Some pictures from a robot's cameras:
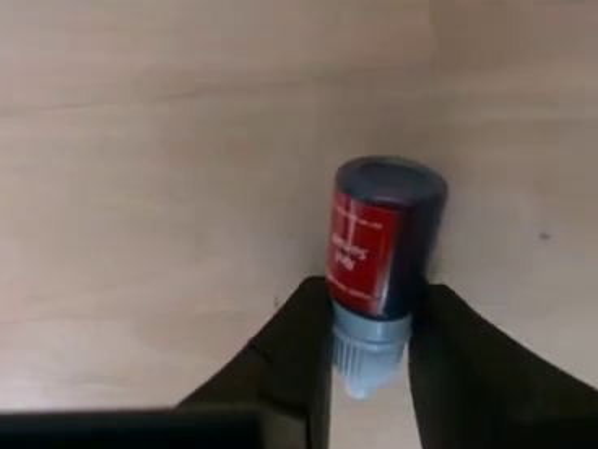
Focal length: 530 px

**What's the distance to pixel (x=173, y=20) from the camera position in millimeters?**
84 mm

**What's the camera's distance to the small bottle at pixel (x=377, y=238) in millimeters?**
81 mm

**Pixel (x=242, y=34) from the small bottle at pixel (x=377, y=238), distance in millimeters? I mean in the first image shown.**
38 mm

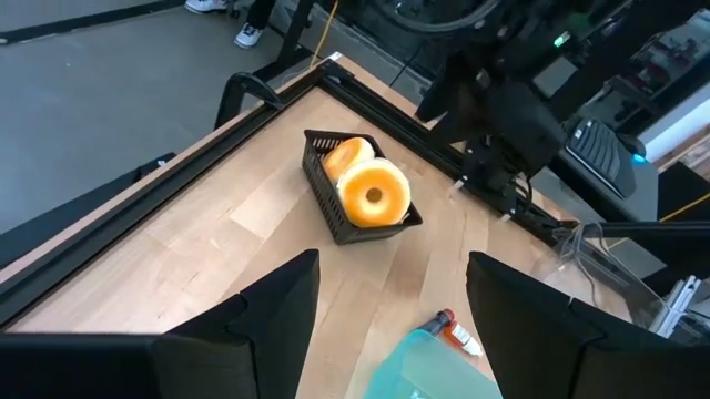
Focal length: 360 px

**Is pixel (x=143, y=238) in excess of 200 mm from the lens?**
yes

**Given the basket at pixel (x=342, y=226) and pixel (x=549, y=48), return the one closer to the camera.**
pixel (x=549, y=48)

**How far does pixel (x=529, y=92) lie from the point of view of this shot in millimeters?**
281 mm

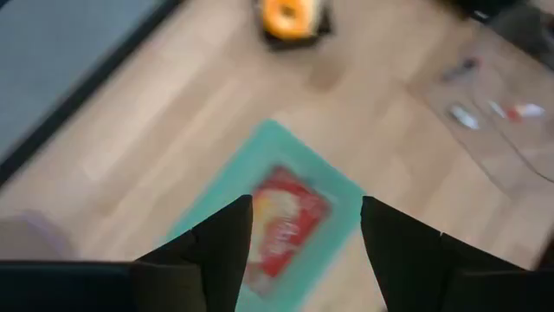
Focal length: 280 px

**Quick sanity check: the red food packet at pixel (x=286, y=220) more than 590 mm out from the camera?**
no

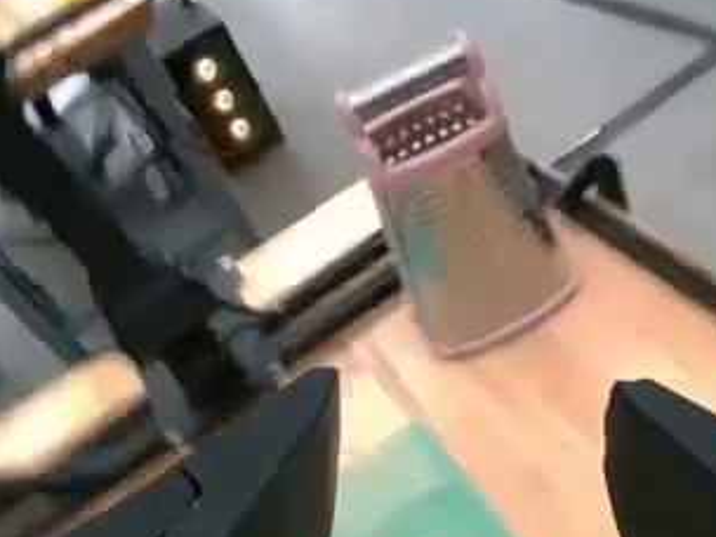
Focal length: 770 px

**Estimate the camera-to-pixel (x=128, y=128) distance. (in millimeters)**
2626 mm

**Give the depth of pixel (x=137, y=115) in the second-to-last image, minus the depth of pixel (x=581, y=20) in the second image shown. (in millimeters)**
175 mm

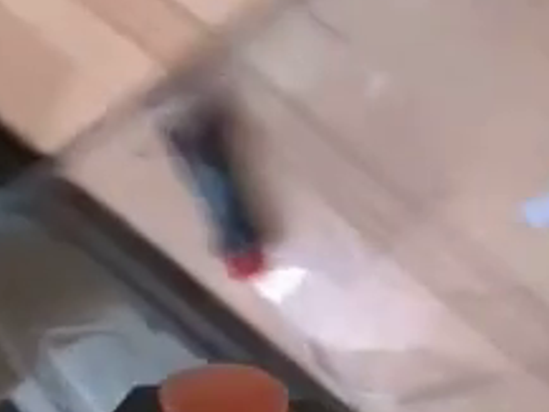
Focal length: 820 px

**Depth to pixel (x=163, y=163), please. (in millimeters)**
313 mm

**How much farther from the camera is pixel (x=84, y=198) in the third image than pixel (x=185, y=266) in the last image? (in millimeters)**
79 mm

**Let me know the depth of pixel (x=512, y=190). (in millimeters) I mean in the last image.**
270 mm

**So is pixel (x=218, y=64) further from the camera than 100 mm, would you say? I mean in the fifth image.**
yes

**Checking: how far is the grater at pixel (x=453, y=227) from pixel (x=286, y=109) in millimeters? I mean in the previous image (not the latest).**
2364 mm

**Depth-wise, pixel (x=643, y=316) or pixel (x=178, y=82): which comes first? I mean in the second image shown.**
pixel (x=643, y=316)

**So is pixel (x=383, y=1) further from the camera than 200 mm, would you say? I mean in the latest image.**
yes

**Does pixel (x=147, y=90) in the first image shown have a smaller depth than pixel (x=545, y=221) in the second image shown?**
yes

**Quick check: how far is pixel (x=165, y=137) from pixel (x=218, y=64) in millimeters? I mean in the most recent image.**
37 mm

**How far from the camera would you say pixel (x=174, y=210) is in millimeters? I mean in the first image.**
99 mm

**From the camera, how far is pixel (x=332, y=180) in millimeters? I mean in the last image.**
291 mm

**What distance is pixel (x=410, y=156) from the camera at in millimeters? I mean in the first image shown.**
88 mm

